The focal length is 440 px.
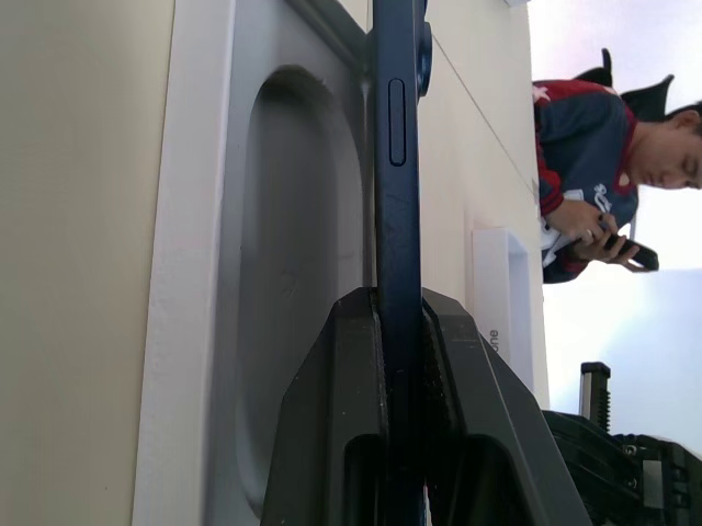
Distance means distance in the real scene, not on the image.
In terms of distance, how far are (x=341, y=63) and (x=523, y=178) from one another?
61.3cm

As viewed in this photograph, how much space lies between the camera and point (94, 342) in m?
0.09

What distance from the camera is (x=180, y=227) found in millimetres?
93

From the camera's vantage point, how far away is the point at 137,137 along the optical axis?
9.5 cm

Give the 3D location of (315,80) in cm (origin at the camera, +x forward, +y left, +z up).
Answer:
(12.5, 1.1, 5.4)

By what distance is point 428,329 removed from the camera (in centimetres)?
7.5

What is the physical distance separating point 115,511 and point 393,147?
0.09 meters

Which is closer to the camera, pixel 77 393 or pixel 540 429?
pixel 540 429

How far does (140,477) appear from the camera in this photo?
0.292 feet

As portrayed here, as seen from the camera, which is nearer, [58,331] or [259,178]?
[58,331]

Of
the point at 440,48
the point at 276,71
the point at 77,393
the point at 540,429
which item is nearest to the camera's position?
the point at 540,429

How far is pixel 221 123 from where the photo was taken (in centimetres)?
9.2

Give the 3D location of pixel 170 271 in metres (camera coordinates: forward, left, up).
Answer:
(0.093, 0.039, -0.001)

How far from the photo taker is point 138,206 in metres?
0.09

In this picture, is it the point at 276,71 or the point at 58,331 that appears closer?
the point at 58,331

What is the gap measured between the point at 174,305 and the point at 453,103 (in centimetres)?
29.7

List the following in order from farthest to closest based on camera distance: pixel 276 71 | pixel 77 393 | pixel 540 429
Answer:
pixel 276 71 > pixel 77 393 > pixel 540 429

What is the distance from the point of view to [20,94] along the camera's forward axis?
7.9 centimetres

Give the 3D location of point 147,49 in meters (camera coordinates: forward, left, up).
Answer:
(0.098, 0.047, 0.050)

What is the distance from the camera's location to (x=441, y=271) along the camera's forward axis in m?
0.28

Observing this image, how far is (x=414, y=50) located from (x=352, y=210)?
66mm

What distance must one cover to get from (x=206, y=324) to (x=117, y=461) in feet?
0.11

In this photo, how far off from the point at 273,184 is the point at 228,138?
28 mm
